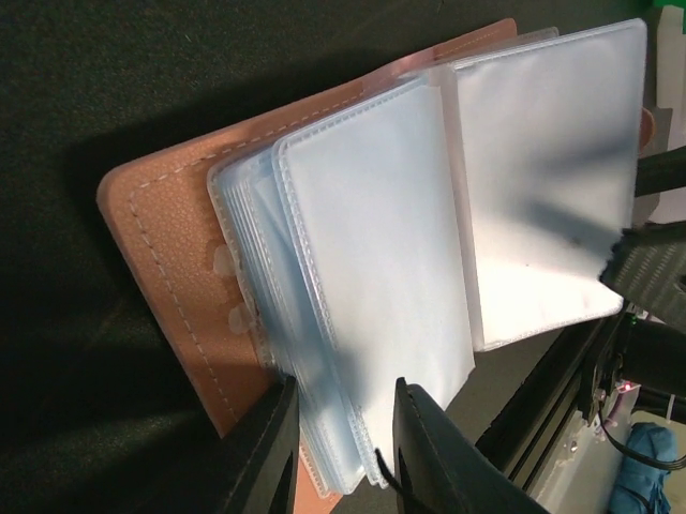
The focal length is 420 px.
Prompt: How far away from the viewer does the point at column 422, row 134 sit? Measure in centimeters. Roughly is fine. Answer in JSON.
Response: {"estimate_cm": 11}

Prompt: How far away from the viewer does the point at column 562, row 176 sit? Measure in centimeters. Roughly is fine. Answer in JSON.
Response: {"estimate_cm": 12}

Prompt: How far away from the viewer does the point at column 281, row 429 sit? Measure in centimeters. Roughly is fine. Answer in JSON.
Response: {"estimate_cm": 7}

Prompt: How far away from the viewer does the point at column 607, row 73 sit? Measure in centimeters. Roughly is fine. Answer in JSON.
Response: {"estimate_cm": 11}

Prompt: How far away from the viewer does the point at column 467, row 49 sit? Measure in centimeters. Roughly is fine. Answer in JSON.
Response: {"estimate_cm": 14}

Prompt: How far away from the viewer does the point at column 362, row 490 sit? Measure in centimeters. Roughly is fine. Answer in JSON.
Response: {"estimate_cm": 13}

